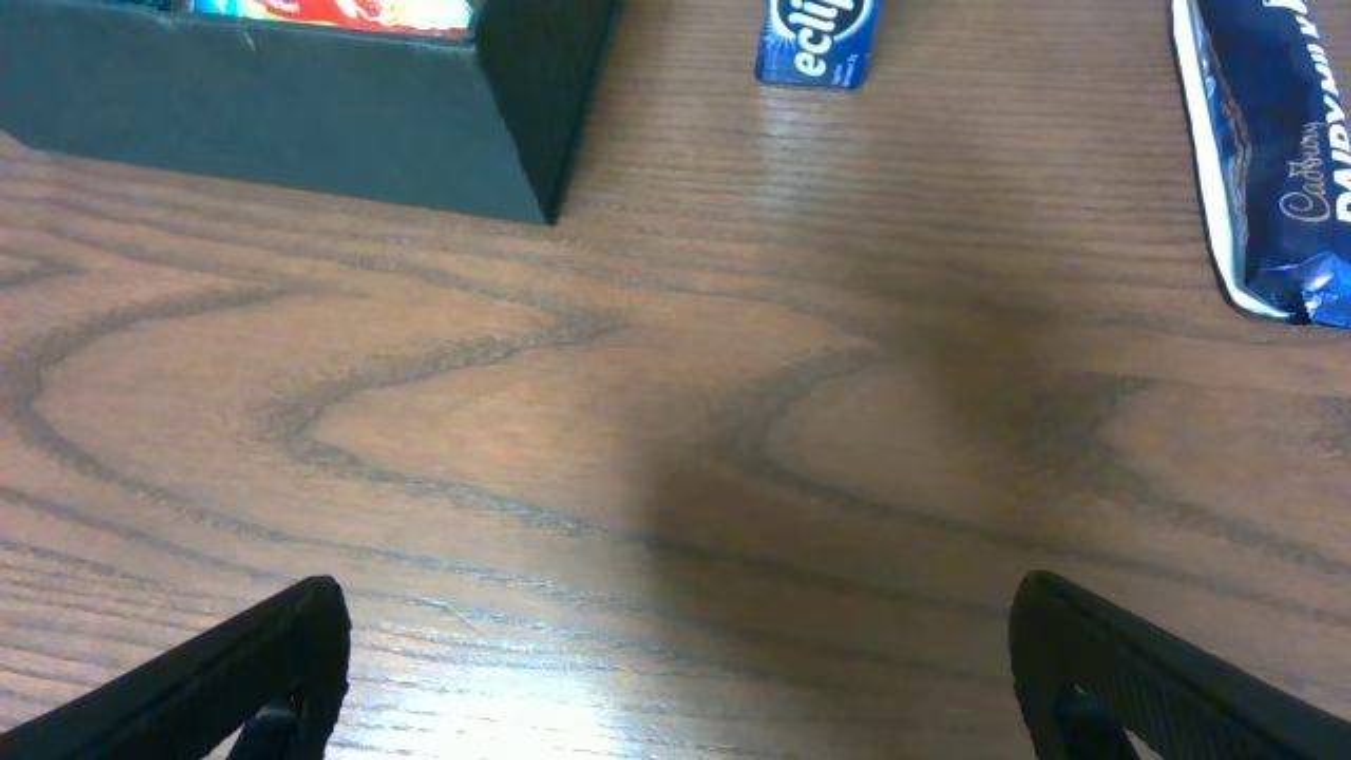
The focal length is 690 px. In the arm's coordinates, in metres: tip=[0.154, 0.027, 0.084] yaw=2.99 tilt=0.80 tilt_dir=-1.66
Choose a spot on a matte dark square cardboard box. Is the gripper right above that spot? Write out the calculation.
Matte dark square cardboard box: at (387, 117)
Spot straight below the gripper: (691, 635)
Gap right in the image ≈ -0.083 m
Gap up in the image ≈ 0.134 m
Image right, in the arm's axes = (cos(yaw), sin(yaw)) = (cos(2.99), sin(2.99)) = (-0.989, 0.151)
Image up, in the arm's axes = (-sin(yaw), cos(yaw)) = (-0.151, -0.989)
Move = gap right × image right + gap up × image up = -0.083 × (-0.989, 0.151) + 0.134 × (-0.151, -0.989) = (0.062, -0.145) m
New position = tip + move = (0.154, 0.027) + (0.062, -0.145) = (0.216, -0.118) m
Distance to move = √(0.062² + (-0.145)²) = 0.158 m
Lined up (within 0.02 m)? 0.158 ≥ 0.02, so no
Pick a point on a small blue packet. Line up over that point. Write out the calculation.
Small blue packet: at (817, 34)
Spot straight below the gripper: (691, 635)
Gap right in the image ≈ 0.043 m
Gap up in the image ≈ 0.185 m
Image right, in the arm's axes = (cos(yaw), sin(yaw)) = (cos(2.99), sin(2.99)) = (-0.989, 0.151)
Image up, in the arm's axes = (-sin(yaw), cos(yaw)) = (-0.151, -0.989)
Move = gap right × image right + gap up × image up = 0.043 × (-0.989, 0.151) + 0.185 × (-0.151, -0.989) = (-0.070, -0.176) m
New position = tip + move = (0.154, 0.027) + (-0.070, -0.176) = (0.084, -0.149) m
Distance to move = √((-0.070)² + (-0.176)²) = 0.189 m
Lined up before the move (within 0.02 m)? 0.189 ≥ 0.02, so no
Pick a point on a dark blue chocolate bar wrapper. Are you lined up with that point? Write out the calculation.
Dark blue chocolate bar wrapper: at (1254, 66)
Spot straight below the gripper: (691, 635)
Gap right in the image ≈ 0.179 m
Gap up in the image ≈ 0.169 m
Image right, in the arm's axes = (cos(yaw), sin(yaw)) = (cos(2.99), sin(2.99)) = (-0.989, 0.151)
Image up, in the arm's axes = (-sin(yaw), cos(yaw)) = (-0.151, -0.989)
Move = gap right × image right + gap up × image up = 0.179 × (-0.989, 0.151) + 0.169 × (-0.151, -0.989) = (-0.203, -0.140) m
New position = tip + move = (0.154, 0.027) + (-0.203, -0.140) = (-0.049, -0.113) m
Distance to move = √((-0.203)² + (-0.140)²) = 0.247 m
Lined up (within 0.02 m)? 0.247 ≥ 0.02, so no
